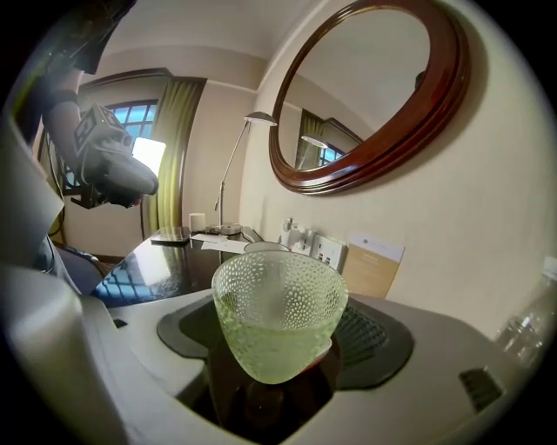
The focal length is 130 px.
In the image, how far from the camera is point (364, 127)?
0.628ft

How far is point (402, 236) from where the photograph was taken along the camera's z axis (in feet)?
0.511

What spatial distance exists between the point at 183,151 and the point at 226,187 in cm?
57.5

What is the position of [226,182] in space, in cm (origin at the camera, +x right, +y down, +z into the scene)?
(-56.6, -45.3, 128.0)

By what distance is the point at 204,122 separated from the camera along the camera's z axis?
1.032 meters

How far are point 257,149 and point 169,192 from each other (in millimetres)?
973

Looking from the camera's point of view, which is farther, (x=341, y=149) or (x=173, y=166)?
(x=173, y=166)

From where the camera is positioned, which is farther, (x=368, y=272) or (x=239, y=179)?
(x=239, y=179)

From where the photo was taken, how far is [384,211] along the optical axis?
18.4 cm

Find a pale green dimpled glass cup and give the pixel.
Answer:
(276, 322)

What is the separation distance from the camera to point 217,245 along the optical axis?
51.0 centimetres

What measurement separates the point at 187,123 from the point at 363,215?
1627mm

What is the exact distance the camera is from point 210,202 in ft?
4.093

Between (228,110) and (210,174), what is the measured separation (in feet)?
2.418

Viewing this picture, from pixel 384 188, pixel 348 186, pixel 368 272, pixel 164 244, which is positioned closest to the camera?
pixel 384 188

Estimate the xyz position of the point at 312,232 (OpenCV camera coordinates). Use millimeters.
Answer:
(84, 19, 336)

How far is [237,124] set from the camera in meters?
1.167

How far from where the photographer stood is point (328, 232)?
0.296 meters
